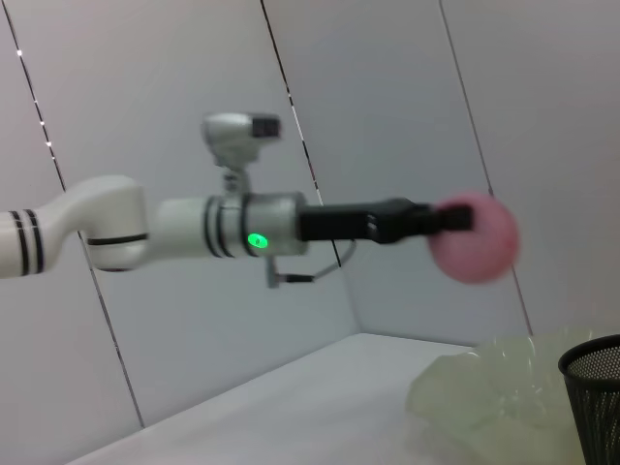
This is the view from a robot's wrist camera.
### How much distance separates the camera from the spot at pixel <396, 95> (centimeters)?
80.3 cm

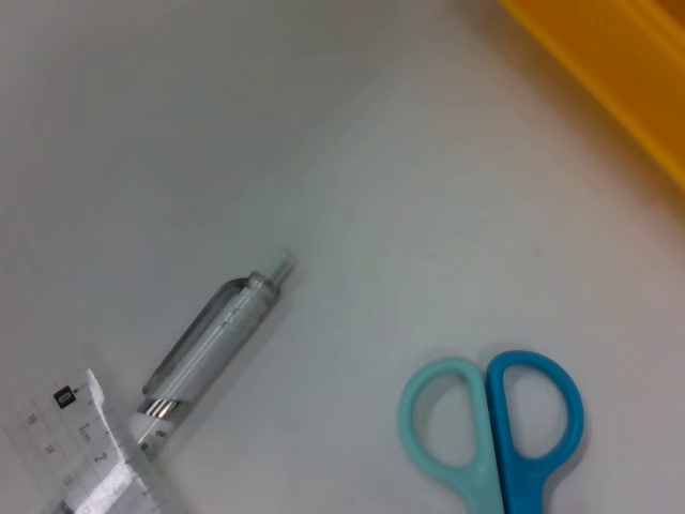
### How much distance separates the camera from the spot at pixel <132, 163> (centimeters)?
21.9 cm

